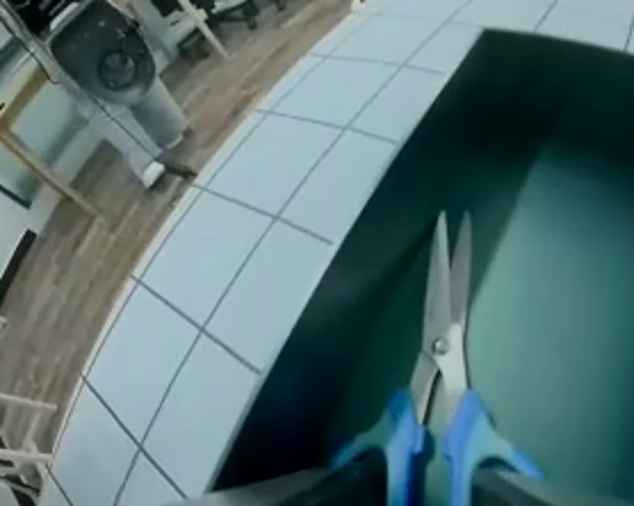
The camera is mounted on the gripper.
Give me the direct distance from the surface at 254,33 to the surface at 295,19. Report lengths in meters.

Approximately 0.302 m

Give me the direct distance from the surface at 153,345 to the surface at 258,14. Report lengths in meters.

Approximately 3.037 m

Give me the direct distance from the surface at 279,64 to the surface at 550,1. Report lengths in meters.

Approximately 2.037 m

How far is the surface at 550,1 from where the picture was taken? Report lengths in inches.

Approximately 8.6 in

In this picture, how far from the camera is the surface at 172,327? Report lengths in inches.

Approximately 7.7 in

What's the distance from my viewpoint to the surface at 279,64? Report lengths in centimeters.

Approximately 200.8 cm

